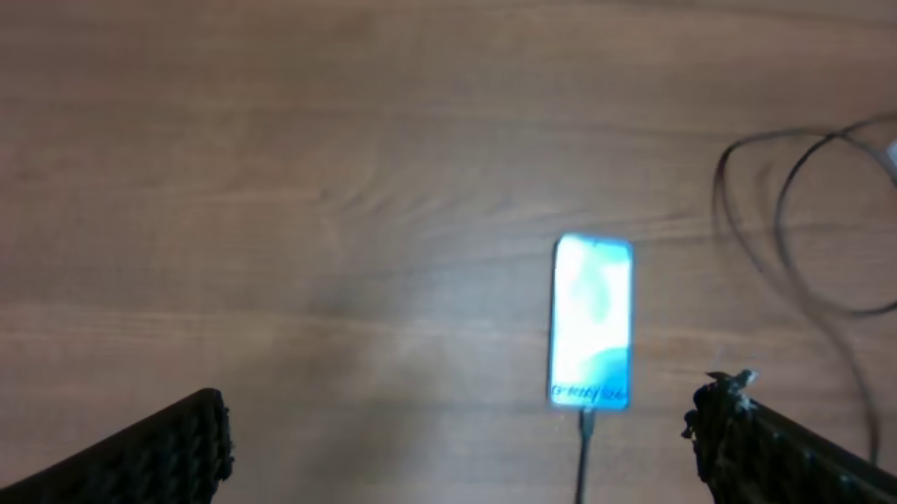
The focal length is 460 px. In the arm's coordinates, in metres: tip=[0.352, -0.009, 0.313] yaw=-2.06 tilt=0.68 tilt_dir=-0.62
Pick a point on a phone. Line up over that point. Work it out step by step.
Phone: at (590, 361)
Where the gripper would land: (407, 367)
Error right in the image ≈ 0.168 m
Error up in the image ≈ 0.007 m
Image right, in the arm's axes = (cos(yaw), sin(yaw)) = (cos(-2.06), sin(-2.06)) = (-0.470, -0.883)
Image up, in the arm's axes = (-sin(yaw), cos(yaw)) = (0.883, -0.470)
Move = error right · image right + error up · image up = 0.168 · (-0.470, -0.883) + 0.007 · (0.883, -0.470) = (-0.073, -0.152) m
Target = tip + move = (0.352, -0.009) + (-0.073, -0.152) = (0.279, -0.161) m
Distance to move = √((-0.073)² + (-0.152)²) = 0.169 m
Lined up already (within 0.02 m)? 0.169 ≥ 0.02, so no
